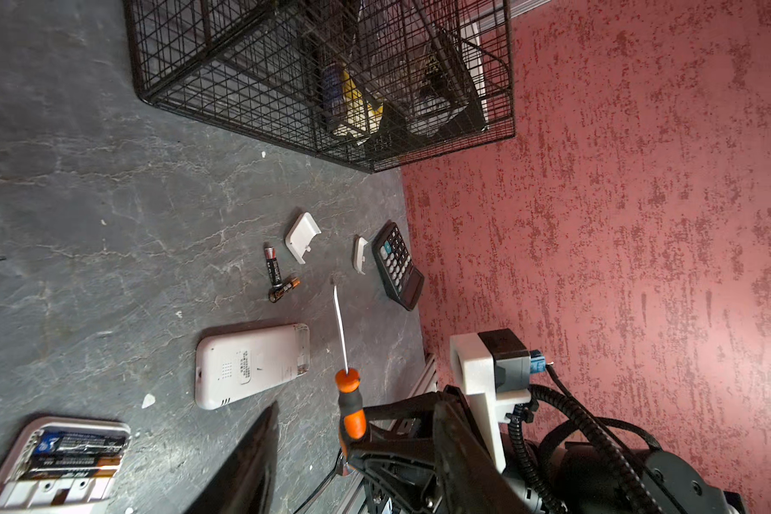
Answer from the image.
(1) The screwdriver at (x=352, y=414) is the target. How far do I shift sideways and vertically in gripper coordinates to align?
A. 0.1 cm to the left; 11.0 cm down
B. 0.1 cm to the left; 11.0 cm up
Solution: A
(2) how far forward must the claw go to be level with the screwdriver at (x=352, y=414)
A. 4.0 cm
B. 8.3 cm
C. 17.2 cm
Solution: B
